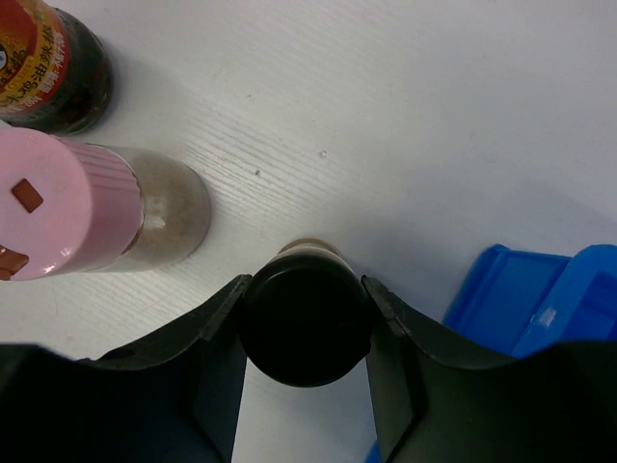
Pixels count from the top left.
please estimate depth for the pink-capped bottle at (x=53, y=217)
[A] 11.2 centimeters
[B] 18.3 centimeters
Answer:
[A]
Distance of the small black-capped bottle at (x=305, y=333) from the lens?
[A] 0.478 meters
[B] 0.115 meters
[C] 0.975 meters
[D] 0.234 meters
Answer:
[B]
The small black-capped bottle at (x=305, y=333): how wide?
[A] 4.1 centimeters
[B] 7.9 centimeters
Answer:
[A]
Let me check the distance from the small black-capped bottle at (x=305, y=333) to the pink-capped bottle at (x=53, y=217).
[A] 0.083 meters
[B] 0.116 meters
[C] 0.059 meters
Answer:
[A]
